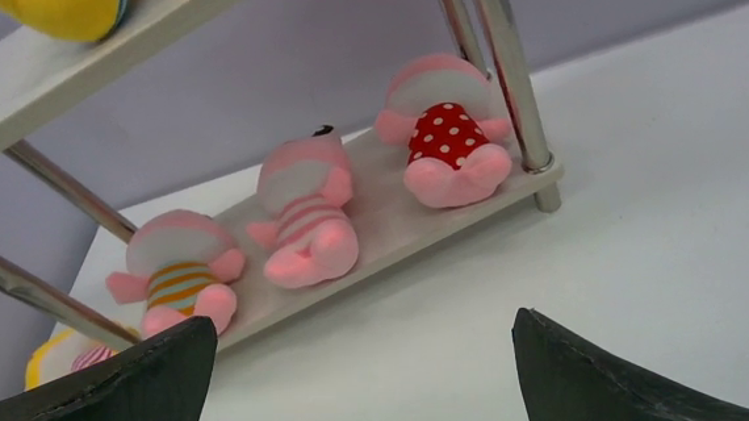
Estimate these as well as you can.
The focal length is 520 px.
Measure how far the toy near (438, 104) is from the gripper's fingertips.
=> Roughly 38.8cm
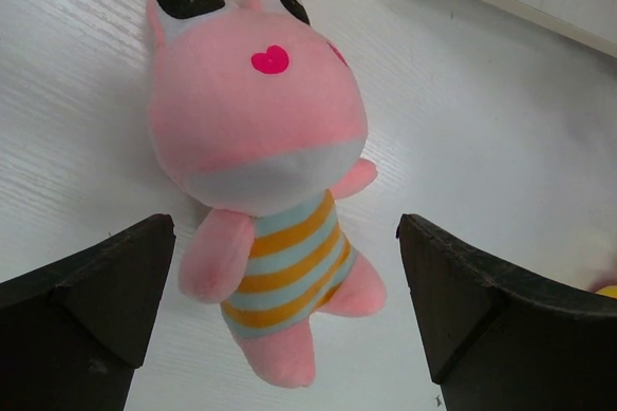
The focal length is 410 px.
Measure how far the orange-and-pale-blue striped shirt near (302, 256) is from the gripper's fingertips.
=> Roughly 5.8cm
